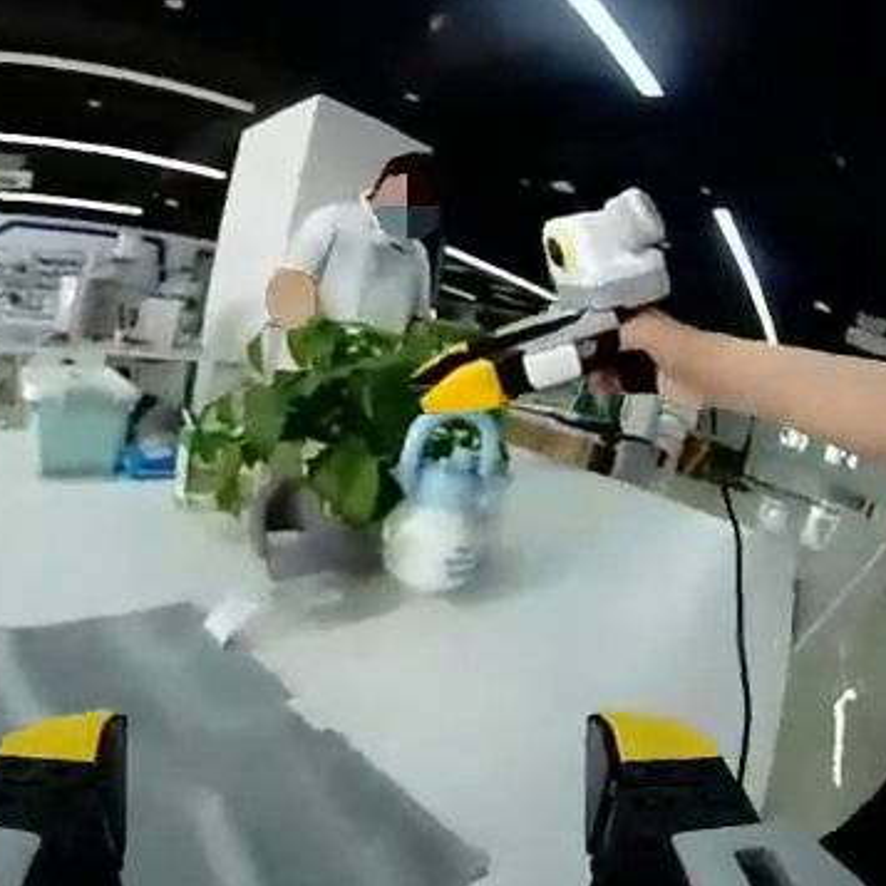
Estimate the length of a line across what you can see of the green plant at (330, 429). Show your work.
Actual size ~ 20.5 cm
Opposite edges: (329, 509), (333, 320)
Size in the image = sqrt((333 - 329)**2 + (509 - 320)**2) = 189 px
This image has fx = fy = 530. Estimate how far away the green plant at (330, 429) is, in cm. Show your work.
Distance = focal length * actual size / size in the image = 530 * 20.5 / 189 = 57.5 cm
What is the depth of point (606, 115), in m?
2.314
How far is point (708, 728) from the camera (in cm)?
37.0
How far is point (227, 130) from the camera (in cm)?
348.3
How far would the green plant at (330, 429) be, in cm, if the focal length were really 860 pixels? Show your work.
Distance = focal length * actual size / size in the image = 860 * 20.5 / 189 = 93.3 cm
